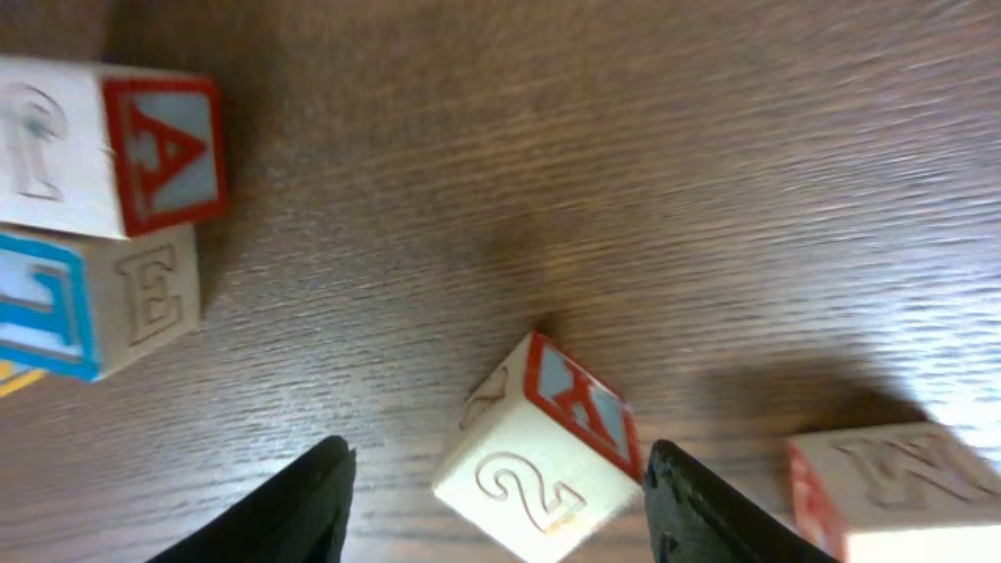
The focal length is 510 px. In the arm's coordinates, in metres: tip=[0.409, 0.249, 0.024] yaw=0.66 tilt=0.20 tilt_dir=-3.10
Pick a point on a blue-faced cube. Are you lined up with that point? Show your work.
Blue-faced cube: pixel (99, 296)
Going straight down, the gripper lands at: (495, 462)
Offset right in the picture ≈ -0.083 m
Offset up in the picture ≈ 0.027 m
Picture right, in the arm's axes = (cos(yaw), sin(yaw)) = (cos(0.66), sin(0.66)) = (0.790, 0.613)
Picture up, in the arm's axes = (-sin(yaw), cos(yaw)) = (-0.613, 0.790)
Move = offset right × picture right + offset up × picture up = -0.083 × (0.790, 0.613) + 0.027 × (-0.613, 0.790) = (-0.082, -0.030) m
New position = tip + move = (0.409, 0.249) + (-0.082, -0.030) = (0.327, 0.219) m
Distance to move = √((-0.082)² + (-0.030)²) = 0.087 m
Lined up (within 0.02 m)? 0.087 ≥ 0.02, so no
